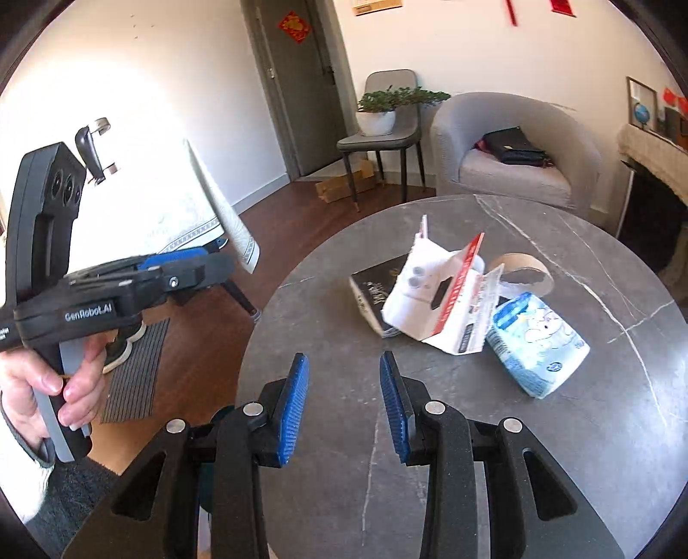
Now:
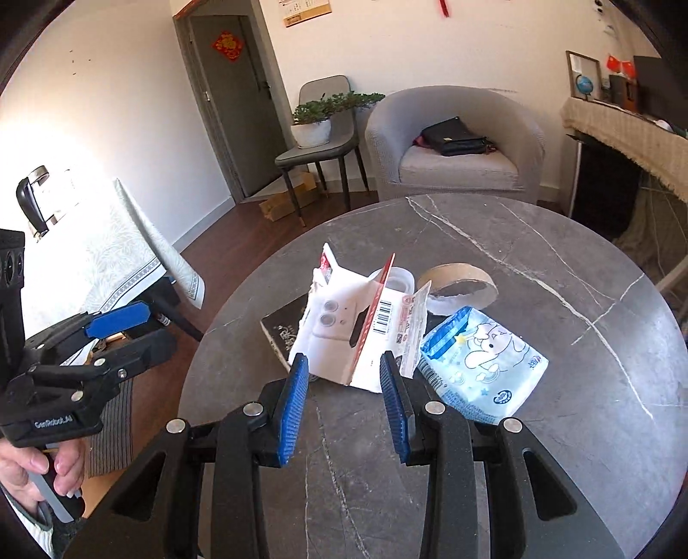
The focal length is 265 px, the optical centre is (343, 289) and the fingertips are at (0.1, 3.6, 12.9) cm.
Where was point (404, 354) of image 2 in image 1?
[476, 322]
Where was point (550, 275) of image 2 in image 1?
[595, 283]
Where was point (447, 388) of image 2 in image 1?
[510, 354]
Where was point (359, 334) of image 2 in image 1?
[442, 298]
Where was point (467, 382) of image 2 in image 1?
[526, 352]
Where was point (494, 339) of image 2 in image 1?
[548, 322]
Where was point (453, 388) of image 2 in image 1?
[515, 355]
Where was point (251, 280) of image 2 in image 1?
[327, 245]
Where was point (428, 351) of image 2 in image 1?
[496, 322]
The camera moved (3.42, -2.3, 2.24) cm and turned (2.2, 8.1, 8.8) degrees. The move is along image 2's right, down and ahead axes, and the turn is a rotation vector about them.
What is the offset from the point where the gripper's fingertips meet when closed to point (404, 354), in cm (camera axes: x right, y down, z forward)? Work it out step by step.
Same point in image 1: (476, 322)
Lens distortion: small
Corrected for the turn = (476, 322) rotated by (-2.2, -8.1, -8.8) degrees = (436, 313)
Parallax in y = 313 - 354 = -41 px
Pixels from centre = 313 - 289 = 24 px
Depth = (focal length · move down - pixels from centre · move ahead) / parallax = (265 · (-2.3) - 24 · 2.24) / (-41) = (-609.5 - 53.76) / (-41) = -663.26 / (-41) = 16.2 cm
Right of the camera ≈ 3.9 cm
Down from the camera ≈ 4.1 cm
From the fingertips = (right, down, depth) - fingertips = (3.9, 4.1, 16.2) - (0.1, 3.6, 12.9) = (3.8, 0.5, 3.3) cm
Between the fingers? no
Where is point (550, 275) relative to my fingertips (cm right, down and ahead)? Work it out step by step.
Same point in image 1: (595, 283)
Lens distortion: too large to triangulate
Depth by eye ≈ 18.7 cm
Right of the camera ≈ 19.0 cm
Down from the camera ≈ -1.3 cm
From the fingertips = (right, down, depth) - fingertips = (19.0, -1.3, 18.7) - (0.1, 3.6, 12.9) = (18.9, -4.9, 5.8) cm
Between the fingers? no
